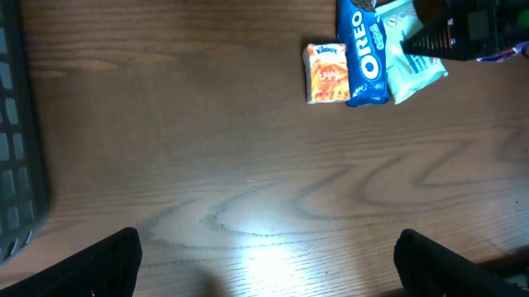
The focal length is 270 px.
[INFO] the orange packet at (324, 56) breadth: 5 centimetres
